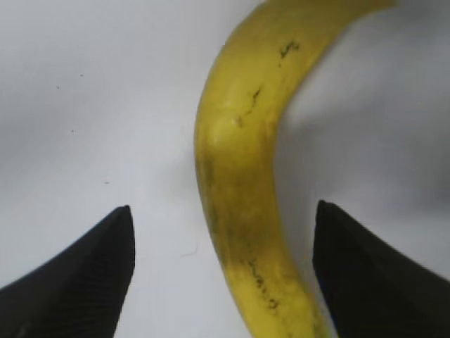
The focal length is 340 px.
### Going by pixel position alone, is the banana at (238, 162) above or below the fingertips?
above

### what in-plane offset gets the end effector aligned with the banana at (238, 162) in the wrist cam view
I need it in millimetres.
right 6 mm; up 17 mm

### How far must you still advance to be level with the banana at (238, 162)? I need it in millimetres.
approx. 18 mm

